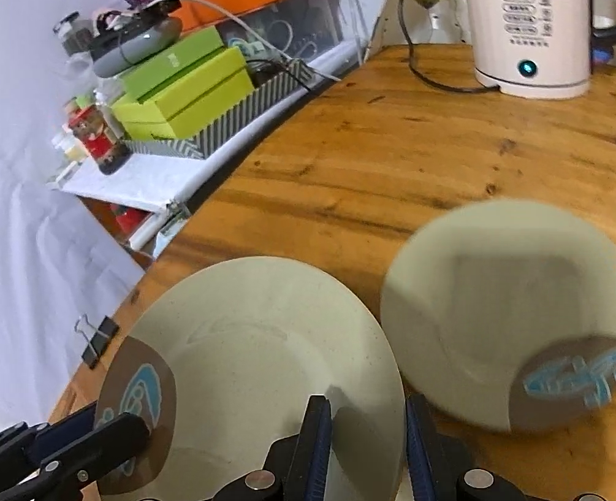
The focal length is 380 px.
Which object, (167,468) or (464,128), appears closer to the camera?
(167,468)

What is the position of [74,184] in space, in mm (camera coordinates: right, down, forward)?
(-551, -174, 758)

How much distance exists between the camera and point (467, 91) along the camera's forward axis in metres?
0.370

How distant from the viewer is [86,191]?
0.663 meters

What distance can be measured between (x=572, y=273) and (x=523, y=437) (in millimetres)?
99

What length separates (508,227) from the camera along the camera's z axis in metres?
0.213

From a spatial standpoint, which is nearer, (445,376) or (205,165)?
(445,376)

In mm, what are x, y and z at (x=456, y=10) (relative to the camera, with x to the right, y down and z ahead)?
(208, -385, 469)

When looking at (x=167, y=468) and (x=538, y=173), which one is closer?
(x=167, y=468)

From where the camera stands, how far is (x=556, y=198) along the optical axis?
23.2cm

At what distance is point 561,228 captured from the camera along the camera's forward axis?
0.194m

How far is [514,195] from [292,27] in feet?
1.699

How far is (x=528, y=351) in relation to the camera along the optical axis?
164mm

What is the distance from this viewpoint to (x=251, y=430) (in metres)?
0.135

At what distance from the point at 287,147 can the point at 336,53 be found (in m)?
0.335

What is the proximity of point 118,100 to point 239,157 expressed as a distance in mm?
334

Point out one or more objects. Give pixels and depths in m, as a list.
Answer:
- white kettle [532, 16]: 0.270 m
- matching plate [510, 322]: 0.178 m
- pale green plate [253, 371]: 0.148 m

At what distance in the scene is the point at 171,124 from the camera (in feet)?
1.556
